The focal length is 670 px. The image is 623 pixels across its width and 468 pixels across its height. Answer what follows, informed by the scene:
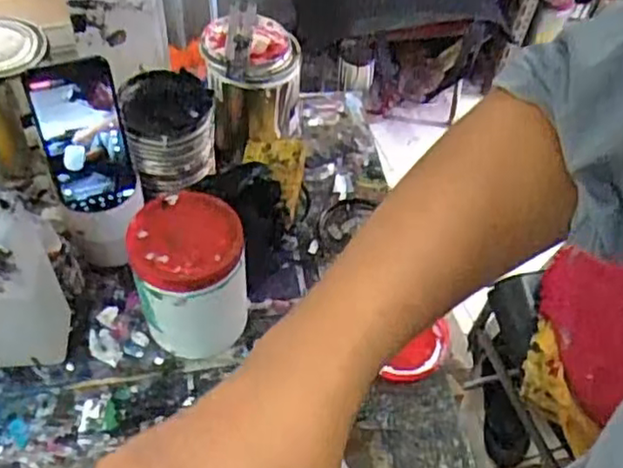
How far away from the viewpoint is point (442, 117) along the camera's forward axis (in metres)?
2.255

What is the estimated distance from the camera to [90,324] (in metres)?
0.695

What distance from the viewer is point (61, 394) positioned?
65.6 centimetres

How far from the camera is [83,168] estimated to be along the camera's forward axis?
673 mm

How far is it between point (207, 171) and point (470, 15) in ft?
4.649

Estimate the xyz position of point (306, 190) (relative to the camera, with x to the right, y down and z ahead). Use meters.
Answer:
(-0.006, -0.053, 0.834)

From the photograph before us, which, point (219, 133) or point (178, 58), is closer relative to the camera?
point (219, 133)

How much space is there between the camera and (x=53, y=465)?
619 mm

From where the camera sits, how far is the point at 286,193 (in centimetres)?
75.8

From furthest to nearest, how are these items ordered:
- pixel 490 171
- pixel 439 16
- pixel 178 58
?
1. pixel 178 58
2. pixel 439 16
3. pixel 490 171

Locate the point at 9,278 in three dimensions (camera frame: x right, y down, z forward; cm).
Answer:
(-24.4, 3.6, 54.2)

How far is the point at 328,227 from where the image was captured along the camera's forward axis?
81.1cm

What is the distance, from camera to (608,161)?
1.021ft

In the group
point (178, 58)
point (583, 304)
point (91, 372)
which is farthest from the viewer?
point (178, 58)

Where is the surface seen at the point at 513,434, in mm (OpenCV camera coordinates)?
(459, 455, 1508)

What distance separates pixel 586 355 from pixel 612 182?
0.657m

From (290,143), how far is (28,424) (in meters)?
0.414

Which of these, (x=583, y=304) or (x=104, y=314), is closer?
(x=104, y=314)

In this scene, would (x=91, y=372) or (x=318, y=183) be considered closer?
(x=91, y=372)

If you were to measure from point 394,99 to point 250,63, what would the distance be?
146.7 centimetres

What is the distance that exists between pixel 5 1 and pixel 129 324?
1867mm

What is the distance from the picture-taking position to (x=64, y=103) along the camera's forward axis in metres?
0.628

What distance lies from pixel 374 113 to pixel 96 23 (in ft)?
4.867
